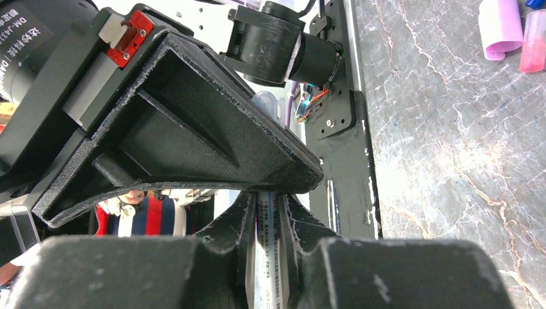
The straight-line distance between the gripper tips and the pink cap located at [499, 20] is 8.1 in.
